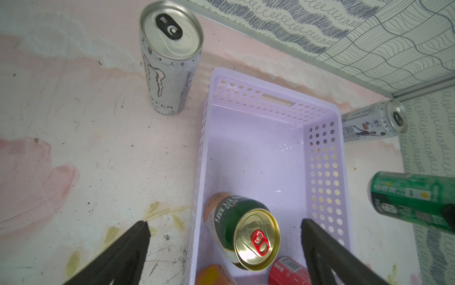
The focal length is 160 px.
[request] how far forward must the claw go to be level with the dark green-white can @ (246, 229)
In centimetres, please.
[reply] 4.3 centimetres
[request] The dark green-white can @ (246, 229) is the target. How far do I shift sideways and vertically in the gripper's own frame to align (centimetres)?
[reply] 2.2 centimetres right, then 6.1 centimetres down
